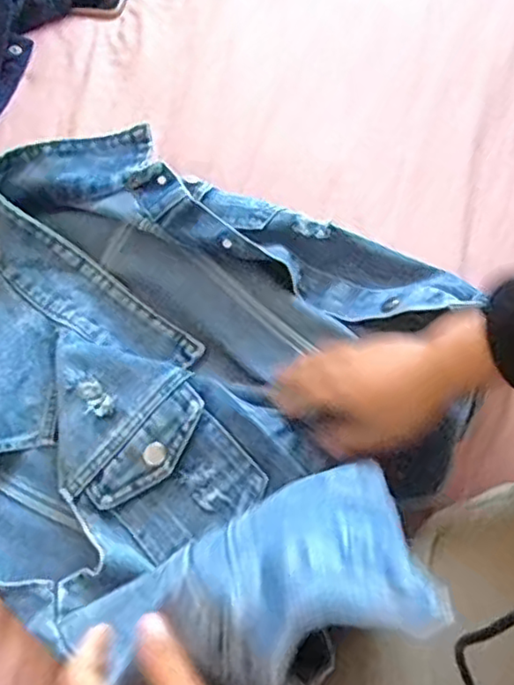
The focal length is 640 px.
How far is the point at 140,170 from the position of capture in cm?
57.1

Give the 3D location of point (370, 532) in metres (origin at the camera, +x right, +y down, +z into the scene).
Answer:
(0.062, 0.100, 0.350)

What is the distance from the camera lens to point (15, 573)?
51.6 cm

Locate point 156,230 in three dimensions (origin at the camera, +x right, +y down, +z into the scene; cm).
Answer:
(-8.8, -10.1, 56.5)

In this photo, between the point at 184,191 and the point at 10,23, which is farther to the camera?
the point at 10,23

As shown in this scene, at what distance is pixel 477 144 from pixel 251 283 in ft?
0.984

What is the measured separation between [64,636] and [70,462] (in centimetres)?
11.9

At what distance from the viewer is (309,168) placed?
24.86 inches

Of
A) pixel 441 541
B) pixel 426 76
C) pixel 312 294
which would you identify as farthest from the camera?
pixel 426 76

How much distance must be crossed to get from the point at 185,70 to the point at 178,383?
38.6cm

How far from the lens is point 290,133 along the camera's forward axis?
2.139ft

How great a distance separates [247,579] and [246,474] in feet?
0.608

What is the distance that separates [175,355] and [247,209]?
14.5 centimetres

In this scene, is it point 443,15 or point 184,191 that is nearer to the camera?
point 184,191

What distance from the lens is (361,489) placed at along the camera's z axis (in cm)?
39.8

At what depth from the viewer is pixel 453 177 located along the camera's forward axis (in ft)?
2.050

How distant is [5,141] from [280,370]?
410 millimetres

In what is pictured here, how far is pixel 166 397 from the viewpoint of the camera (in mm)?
520

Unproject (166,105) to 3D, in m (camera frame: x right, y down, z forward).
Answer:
(-0.099, -0.262, 0.686)

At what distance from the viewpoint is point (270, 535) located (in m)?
0.342

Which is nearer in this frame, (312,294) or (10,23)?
(312,294)

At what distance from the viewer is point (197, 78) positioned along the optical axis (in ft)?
2.286

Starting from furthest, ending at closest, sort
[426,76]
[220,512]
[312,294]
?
[426,76] > [312,294] > [220,512]
